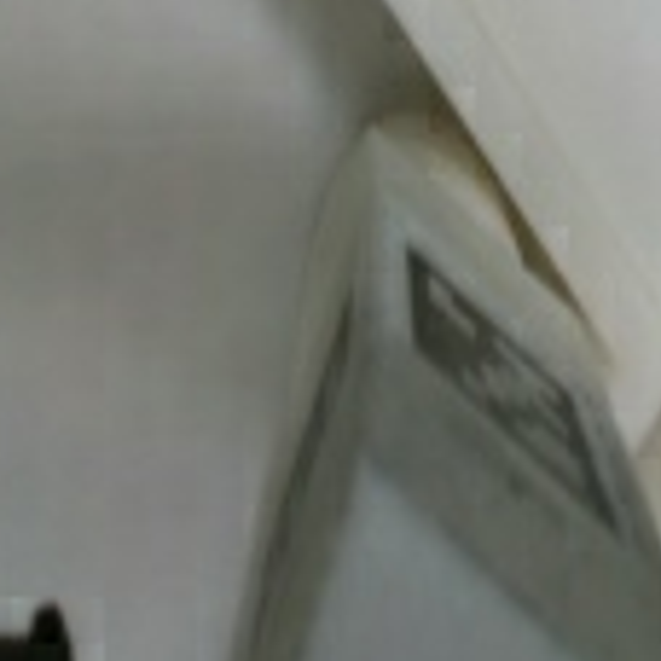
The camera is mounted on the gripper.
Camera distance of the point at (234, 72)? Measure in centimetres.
14.1 cm
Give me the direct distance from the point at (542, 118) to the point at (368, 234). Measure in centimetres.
3.3 cm
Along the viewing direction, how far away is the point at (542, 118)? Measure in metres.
0.113 m
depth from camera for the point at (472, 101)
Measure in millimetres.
113 mm
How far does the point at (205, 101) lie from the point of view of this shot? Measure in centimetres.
14.2 cm
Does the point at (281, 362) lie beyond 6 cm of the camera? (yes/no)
yes
